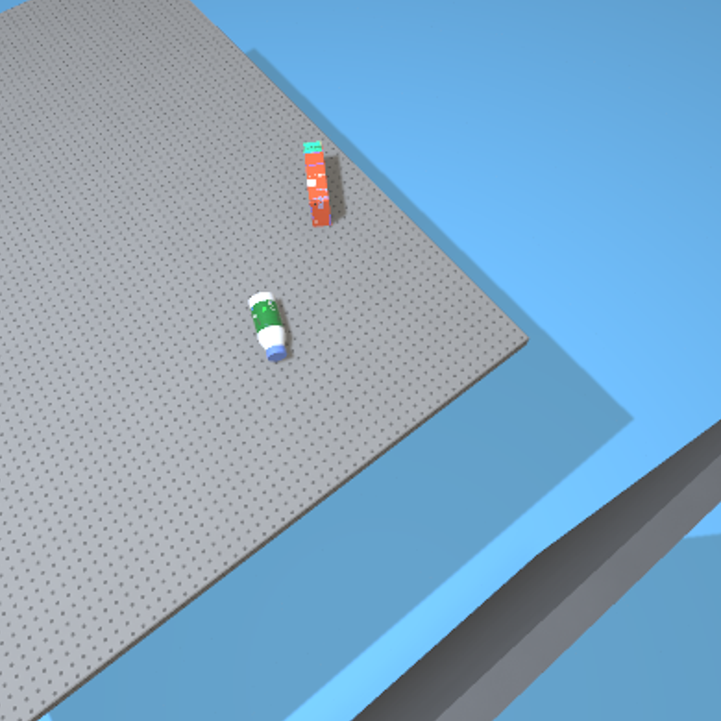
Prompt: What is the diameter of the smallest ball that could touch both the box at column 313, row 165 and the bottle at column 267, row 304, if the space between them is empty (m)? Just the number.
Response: 0.158

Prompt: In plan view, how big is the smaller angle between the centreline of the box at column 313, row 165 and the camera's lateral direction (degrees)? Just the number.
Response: 83

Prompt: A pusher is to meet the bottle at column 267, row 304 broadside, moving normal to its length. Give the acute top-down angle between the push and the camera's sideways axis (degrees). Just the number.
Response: 14

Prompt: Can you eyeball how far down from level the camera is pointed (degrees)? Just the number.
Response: 66

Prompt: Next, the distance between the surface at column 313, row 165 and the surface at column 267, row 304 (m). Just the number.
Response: 0.263

